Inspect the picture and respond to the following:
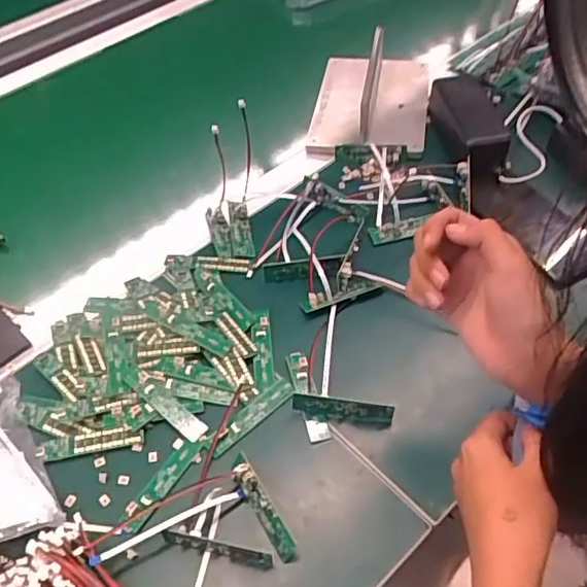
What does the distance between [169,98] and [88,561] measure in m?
0.93

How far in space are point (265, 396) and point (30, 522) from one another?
7.85 inches

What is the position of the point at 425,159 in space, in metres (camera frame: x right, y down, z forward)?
(0.155, -0.158, 0.690)

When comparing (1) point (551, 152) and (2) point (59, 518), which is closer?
(2) point (59, 518)

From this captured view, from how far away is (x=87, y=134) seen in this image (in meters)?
1.10

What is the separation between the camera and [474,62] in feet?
2.44

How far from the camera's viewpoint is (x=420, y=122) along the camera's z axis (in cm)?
72.5

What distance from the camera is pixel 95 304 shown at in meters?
0.57

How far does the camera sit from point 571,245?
0.59 metres

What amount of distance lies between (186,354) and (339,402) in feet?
0.47

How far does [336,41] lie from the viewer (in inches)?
39.34

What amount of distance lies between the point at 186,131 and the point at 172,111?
0.345 ft

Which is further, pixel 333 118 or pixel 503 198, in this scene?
pixel 333 118

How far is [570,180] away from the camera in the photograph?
623 mm

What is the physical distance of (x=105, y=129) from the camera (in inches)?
44.42

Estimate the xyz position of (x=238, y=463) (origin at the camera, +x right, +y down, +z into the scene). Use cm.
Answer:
(-4.2, 13.1, 45.3)

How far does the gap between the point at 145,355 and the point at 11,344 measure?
0.13 meters

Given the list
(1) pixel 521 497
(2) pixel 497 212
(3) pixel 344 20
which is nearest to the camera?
(1) pixel 521 497

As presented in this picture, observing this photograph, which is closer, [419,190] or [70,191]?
[419,190]

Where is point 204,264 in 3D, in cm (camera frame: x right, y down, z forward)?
(-8.9, -2.9, 59.0)

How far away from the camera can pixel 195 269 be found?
0.59m

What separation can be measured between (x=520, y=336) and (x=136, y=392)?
0.31 m

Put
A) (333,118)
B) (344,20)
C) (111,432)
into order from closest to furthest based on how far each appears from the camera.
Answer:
(111,432)
(333,118)
(344,20)
